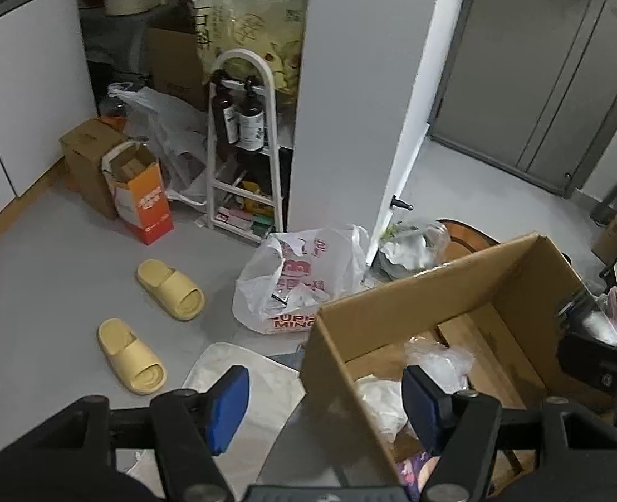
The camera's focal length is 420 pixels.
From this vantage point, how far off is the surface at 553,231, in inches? It's 58.8 in away.
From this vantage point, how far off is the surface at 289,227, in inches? It's 47.0 in away.
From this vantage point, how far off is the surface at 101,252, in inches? It's 47.8 in away.
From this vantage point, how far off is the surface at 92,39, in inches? It's 52.7 in away.
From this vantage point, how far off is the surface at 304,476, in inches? It's 10.0 in away.
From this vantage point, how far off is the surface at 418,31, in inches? It's 26.5 in away.
